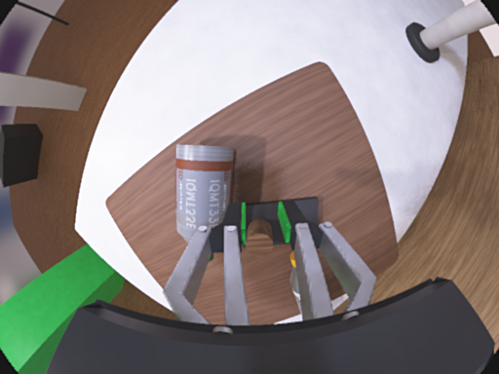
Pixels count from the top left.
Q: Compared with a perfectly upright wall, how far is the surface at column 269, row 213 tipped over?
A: 90 degrees.
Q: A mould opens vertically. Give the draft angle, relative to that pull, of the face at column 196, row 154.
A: 88 degrees.
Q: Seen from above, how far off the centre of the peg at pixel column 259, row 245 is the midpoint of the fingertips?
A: 7 centimetres.
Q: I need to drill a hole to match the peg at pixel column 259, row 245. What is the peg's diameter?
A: 3 centimetres.
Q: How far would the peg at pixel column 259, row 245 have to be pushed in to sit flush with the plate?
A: 4 centimetres.
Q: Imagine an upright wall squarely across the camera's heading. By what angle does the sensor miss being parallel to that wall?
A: 78 degrees.
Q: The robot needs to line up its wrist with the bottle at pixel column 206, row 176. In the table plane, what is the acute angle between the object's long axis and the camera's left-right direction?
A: 85 degrees.
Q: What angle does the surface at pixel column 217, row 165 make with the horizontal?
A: 42 degrees.
